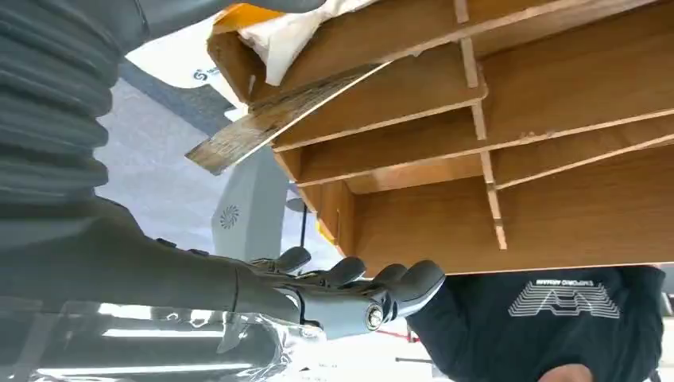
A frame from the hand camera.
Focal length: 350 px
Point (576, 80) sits 14.2 cm from the camera.
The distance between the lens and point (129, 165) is 210.9 cm.
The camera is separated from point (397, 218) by 23.8 cm.
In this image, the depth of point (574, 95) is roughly 14.0 cm.
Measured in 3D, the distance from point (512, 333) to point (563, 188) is 59.7 cm.
